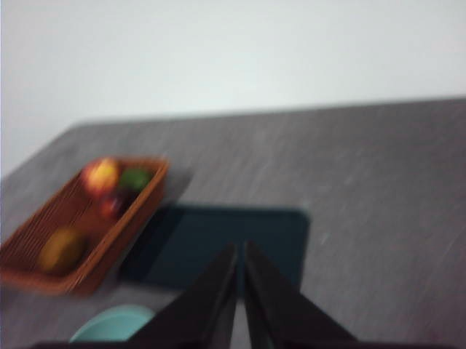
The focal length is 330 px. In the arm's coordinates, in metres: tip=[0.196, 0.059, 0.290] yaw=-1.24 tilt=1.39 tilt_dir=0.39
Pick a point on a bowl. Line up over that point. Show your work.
Bowl: at (119, 323)
Going straight down, the gripper lands: below the image
Gap right in the image ≈ -0.200 m
Gap up in the image ≈ 0.140 m
Image right, in the arm's axes = (cos(yaw), sin(yaw)) = (cos(-1.24), sin(-1.24)) = (0.325, -0.946)
Image up, in the arm's axes = (-sin(yaw), cos(yaw)) = (0.946, 0.325)
Move = gap right * image right + gap up * image up = -0.200 * (0.325, -0.946) + 0.140 * (0.946, 0.325) = (0.067, 0.235) m
Goal = tip + move = (0.196, 0.059) + (0.067, 0.235) = (0.263, 0.294) m
Distance to move = sqrt(0.067^2 + 0.235^2) = 0.244 m
Lined up before moving (within 0.02 m)? 0.244 >= 0.02, so no
